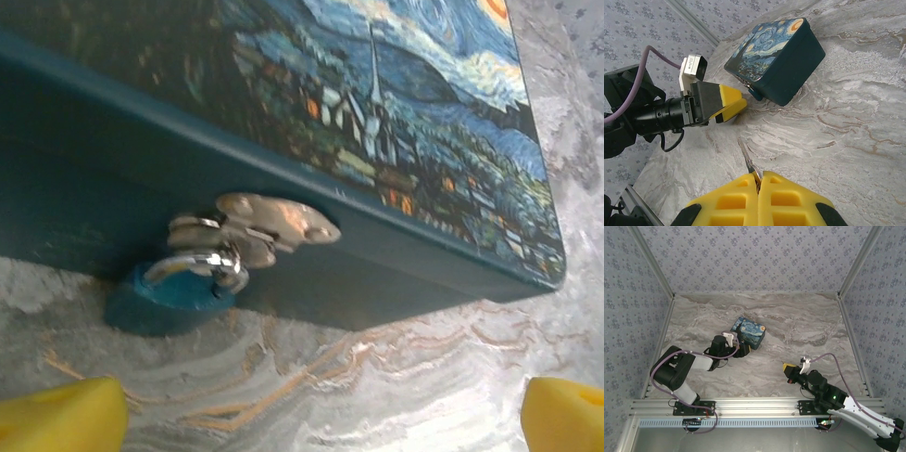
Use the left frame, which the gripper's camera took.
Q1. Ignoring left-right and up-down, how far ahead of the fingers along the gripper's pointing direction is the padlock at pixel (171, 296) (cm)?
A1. 1.4

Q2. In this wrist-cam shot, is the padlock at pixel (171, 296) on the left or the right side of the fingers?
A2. left

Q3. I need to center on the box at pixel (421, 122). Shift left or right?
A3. right

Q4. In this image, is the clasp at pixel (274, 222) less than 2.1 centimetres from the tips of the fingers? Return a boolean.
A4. false

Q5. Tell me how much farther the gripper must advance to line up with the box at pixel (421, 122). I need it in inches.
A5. 1.0

